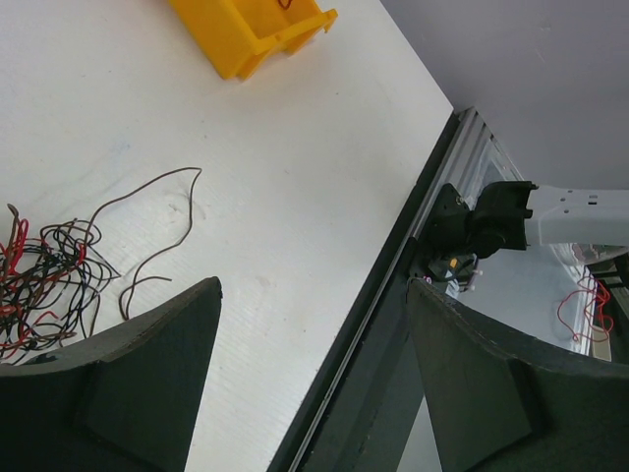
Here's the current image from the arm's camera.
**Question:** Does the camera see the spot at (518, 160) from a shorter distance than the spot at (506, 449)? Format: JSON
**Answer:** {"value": false}

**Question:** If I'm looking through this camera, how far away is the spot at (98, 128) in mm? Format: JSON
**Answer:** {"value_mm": 337}

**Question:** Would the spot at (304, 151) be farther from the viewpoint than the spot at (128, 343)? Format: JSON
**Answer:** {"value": true}

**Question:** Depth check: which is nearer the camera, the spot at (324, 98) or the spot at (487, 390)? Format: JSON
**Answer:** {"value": "spot at (487, 390)"}

